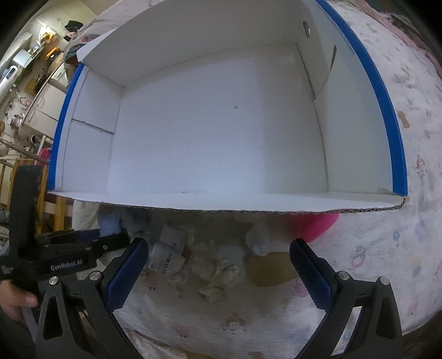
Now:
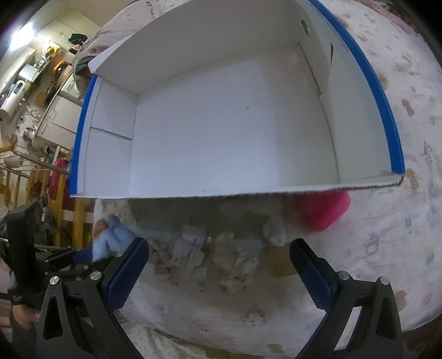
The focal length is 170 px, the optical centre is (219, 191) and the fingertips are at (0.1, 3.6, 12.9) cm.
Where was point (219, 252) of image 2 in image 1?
[198, 261]
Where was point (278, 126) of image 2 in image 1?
[267, 129]
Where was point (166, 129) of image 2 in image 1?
[150, 124]
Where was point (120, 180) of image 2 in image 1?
[99, 177]
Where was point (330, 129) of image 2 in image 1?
[322, 135]
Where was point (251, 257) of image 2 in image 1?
[232, 265]
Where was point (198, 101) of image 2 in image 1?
[185, 97]
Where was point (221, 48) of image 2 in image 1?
[215, 42]
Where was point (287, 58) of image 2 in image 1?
[283, 59]
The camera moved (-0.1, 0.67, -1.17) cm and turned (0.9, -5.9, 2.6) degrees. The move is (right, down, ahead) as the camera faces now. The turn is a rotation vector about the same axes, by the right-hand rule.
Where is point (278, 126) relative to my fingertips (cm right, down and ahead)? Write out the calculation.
In image 1: (267, 129)
Lens distortion: small
Without the rotation = (267, 129) rotated by (-0.9, 5.9, -2.6) degrees = (283, 127)
Disparity in x = 283 - 278 = 5 px, too small to triangulate
Estimated depth ≈ 18.2 cm
Right of the camera ≈ 6.9 cm
Down from the camera ≈ -7.7 cm
From the fingertips = (right, down, depth) - fingertips = (6.9, -7.7, 18.2) - (0.1, 3.6, 12.9) = (6.8, -11.3, 5.3) cm
Is that point where the fingertips would close? no
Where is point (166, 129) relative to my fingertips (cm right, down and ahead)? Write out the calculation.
In image 1: (150, 124)
Lens distortion: too large to triangulate
Estimated depth ≈ 25.3 cm
Right of the camera ≈ -8.5 cm
Down from the camera ≈ -10.1 cm
From the fingertips = (right, down, depth) - fingertips = (-8.5, -10.1, 25.3) - (0.1, 3.6, 12.9) = (-8.6, -13.7, 12.4) cm
Is that point where the fingertips would close? no
